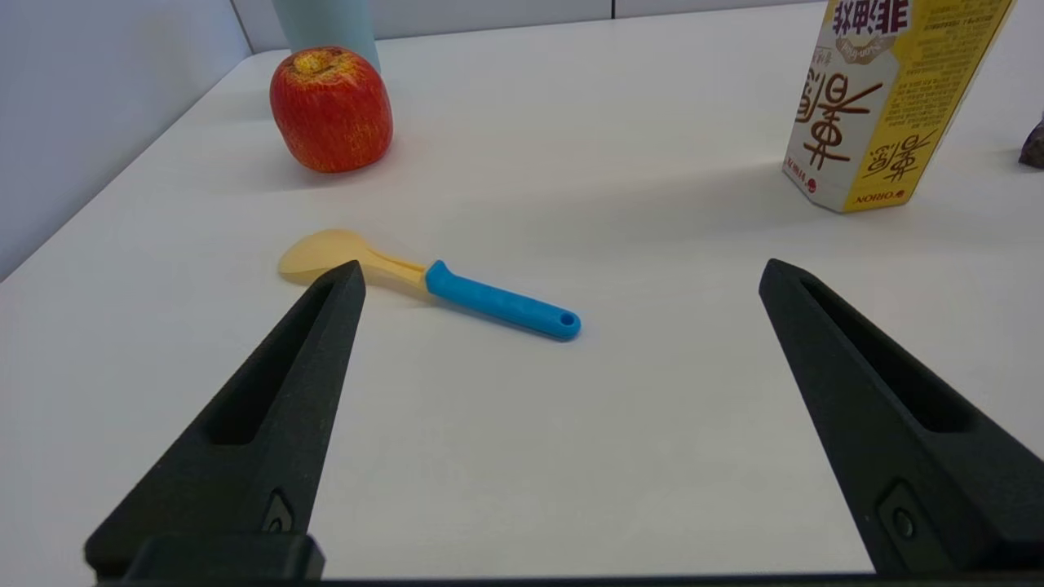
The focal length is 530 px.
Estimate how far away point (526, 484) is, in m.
0.19
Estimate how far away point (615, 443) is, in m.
0.20
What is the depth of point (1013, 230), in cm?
26.7
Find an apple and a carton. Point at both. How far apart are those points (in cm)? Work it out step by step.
Apple: pixel (328, 94), depth ≈ 32.7 cm
Carton: pixel (900, 47), depth ≈ 23.1 cm
Offset in the image plane ≈ 29.1 cm
Depth offset = 32.7 − 23.1 = 9.6 cm
Total distance = √(offset in the image plane² + depth offset²) = √(29.1² + 9.6²) = 30.6 cm
